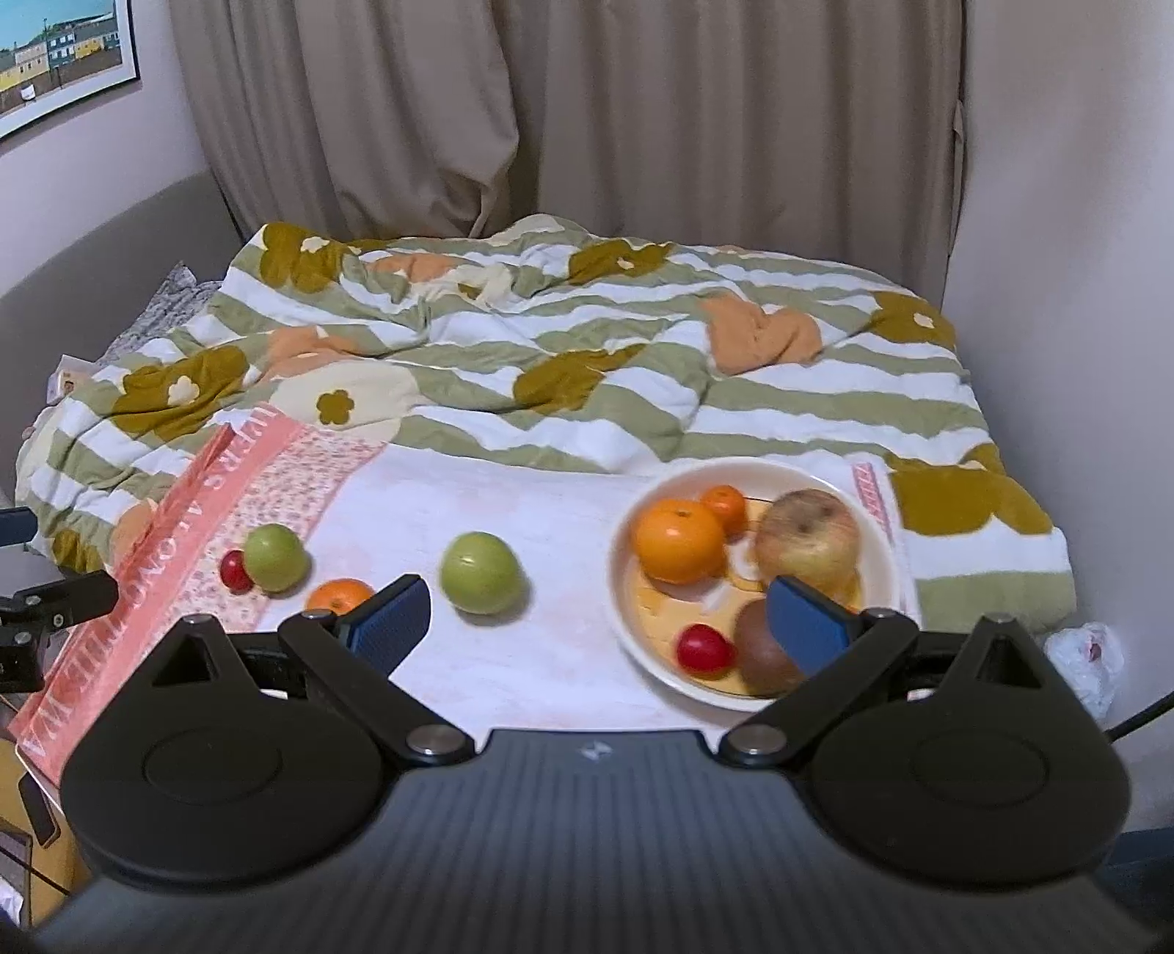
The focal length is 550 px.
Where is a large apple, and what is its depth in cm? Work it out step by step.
Location: (483, 581)
Endpoints: (454, 540), (506, 609)
Apparent size = sqrt((506 - 454)^2 + (609 - 540)^2) = 86 px
Physical size ≈ 5.6 cm
Distance = focal length * physical size / apparent size = 550 * 5.6 / 86 = 35.8 cm
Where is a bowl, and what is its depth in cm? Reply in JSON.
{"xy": [760, 478], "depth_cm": 40.7}
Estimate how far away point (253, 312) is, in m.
1.048
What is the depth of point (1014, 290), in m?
0.816
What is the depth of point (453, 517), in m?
0.431
